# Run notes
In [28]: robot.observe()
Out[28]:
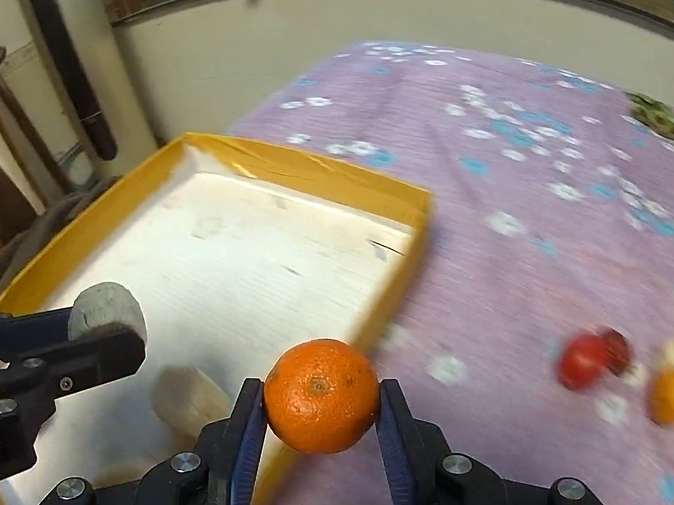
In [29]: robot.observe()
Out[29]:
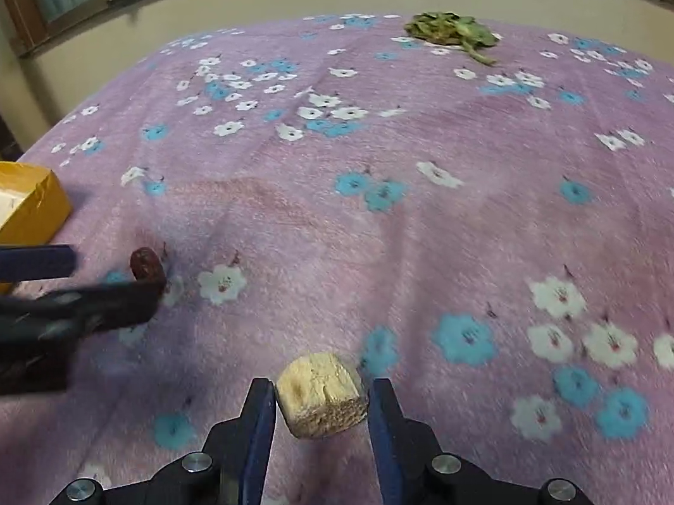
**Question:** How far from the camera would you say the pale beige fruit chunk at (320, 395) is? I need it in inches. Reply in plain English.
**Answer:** The camera is 4 inches from the pale beige fruit chunk at (320, 395).

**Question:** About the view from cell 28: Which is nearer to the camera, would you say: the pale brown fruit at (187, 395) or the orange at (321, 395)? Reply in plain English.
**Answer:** I'd say the orange.

